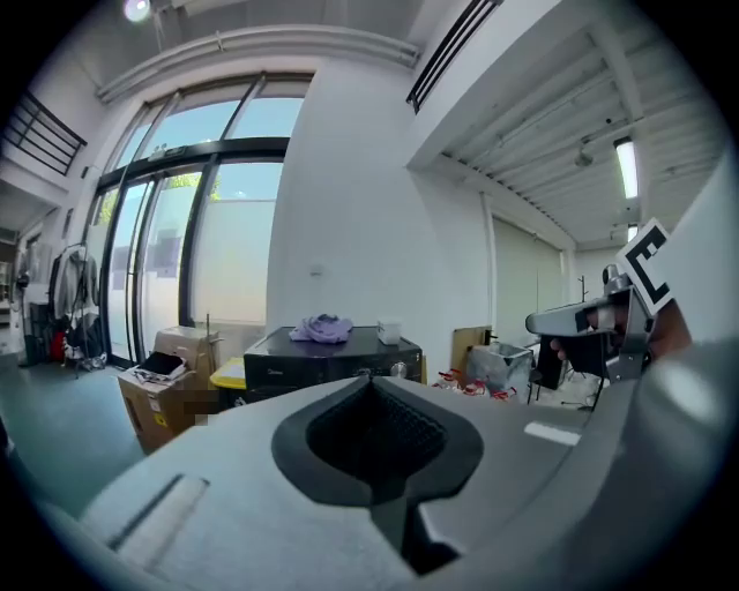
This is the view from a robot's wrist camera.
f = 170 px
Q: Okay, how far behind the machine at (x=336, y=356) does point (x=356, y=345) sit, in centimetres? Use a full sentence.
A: In this image, point (x=356, y=345) is behind the machine at (x=336, y=356) by roughly 11 cm.
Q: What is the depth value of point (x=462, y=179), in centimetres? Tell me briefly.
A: The depth at point (x=462, y=179) is 168 cm.
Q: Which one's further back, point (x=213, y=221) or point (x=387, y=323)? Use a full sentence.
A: Comparing point (x=213, y=221) with point (x=387, y=323), the object at greater depth is point (x=213, y=221).
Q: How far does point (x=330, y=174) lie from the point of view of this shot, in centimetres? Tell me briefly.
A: The camera sees point (x=330, y=174) at a depth of 132 cm.
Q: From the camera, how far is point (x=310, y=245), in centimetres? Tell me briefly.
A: Point (x=310, y=245) sits 128 cm from the camera.
